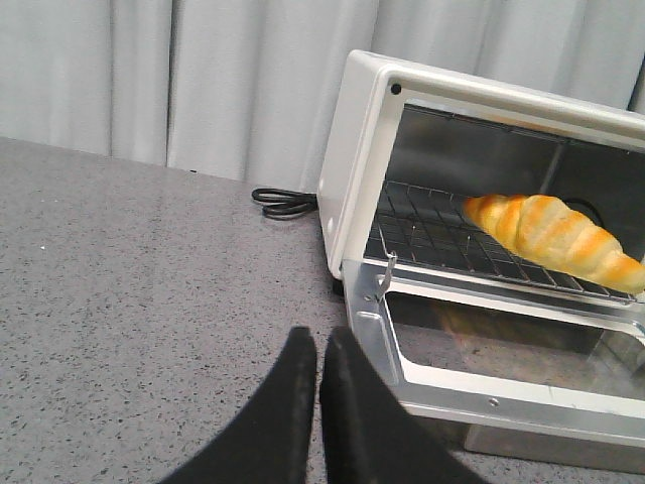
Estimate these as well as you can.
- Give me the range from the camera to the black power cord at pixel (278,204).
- About 0.616 m
